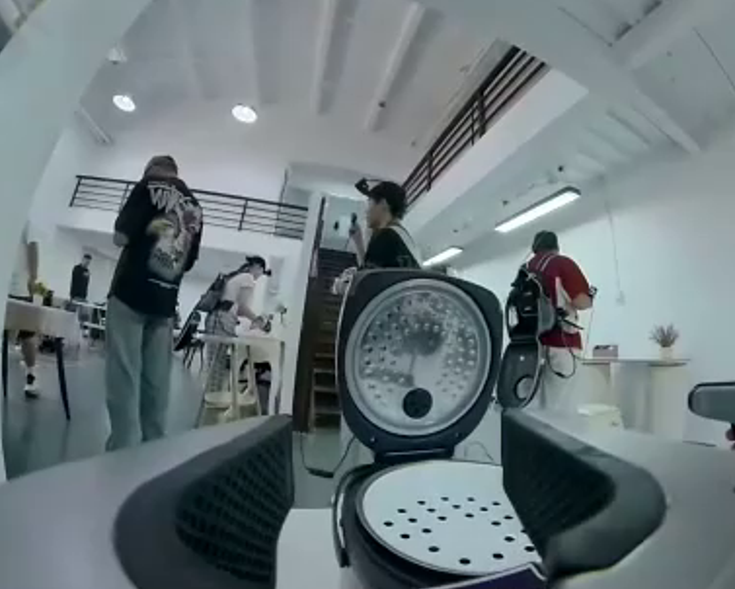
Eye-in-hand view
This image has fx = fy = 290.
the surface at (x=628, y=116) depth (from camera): 152 centimetres
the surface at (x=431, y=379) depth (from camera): 43 centimetres
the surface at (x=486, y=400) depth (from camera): 43 centimetres
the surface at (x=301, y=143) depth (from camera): 570 centimetres
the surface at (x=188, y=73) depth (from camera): 418 centimetres
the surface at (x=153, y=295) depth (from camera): 120 centimetres
